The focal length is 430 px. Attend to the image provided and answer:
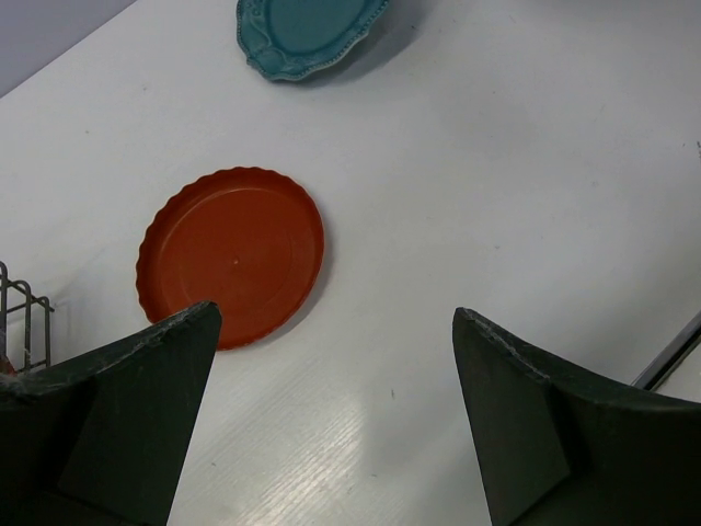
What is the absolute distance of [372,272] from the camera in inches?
14.31

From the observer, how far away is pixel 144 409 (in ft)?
0.324

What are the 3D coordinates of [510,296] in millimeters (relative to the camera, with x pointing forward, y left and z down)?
(337, -126, 23)

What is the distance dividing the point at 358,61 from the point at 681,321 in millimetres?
375

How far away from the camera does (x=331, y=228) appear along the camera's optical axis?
1.266 ft

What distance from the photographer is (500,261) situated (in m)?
0.349

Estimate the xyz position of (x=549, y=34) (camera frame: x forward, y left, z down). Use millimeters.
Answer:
(425, -198, -232)

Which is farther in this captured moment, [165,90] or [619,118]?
[165,90]

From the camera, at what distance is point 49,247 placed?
43.0cm

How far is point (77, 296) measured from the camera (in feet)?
1.323

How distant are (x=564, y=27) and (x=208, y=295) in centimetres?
43.2

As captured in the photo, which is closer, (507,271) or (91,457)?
(91,457)

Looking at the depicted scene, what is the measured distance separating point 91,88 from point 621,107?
57.1 cm

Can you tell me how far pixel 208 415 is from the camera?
34.1 cm

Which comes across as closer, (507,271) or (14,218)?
(507,271)

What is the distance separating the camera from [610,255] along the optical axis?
1.101ft

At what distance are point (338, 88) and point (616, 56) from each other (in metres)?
0.267
